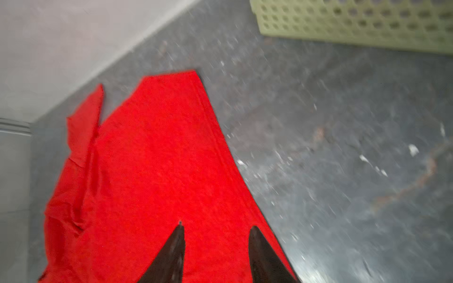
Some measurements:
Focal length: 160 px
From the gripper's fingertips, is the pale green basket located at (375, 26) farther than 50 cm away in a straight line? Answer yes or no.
No.

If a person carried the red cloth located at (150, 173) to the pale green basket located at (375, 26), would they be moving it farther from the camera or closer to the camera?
Closer.

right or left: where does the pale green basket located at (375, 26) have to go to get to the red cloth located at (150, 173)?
Left.

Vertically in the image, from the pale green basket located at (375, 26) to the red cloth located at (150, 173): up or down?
Down.

